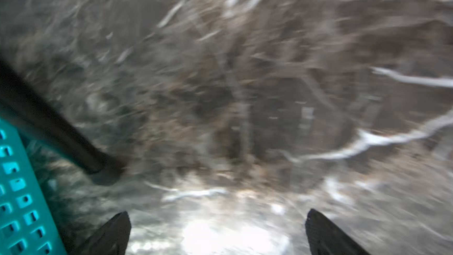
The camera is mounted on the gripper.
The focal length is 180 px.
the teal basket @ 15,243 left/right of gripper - left
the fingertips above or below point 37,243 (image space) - above
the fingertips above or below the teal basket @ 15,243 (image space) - above
